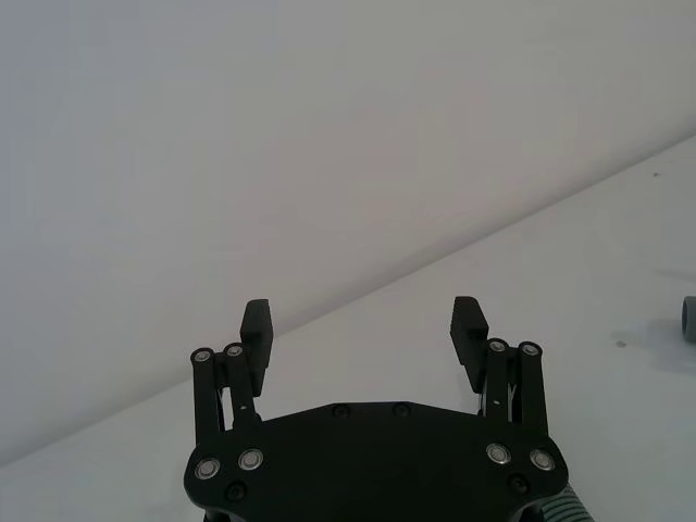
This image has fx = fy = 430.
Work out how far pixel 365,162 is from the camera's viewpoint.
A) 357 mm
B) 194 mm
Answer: A
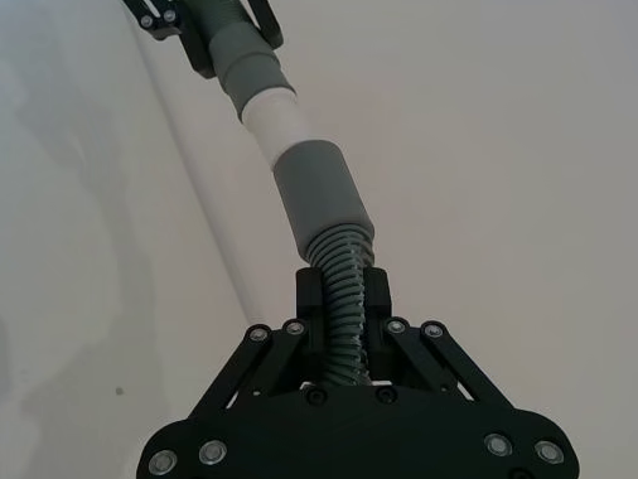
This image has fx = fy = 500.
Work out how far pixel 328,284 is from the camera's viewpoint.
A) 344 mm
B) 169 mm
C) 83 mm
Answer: B
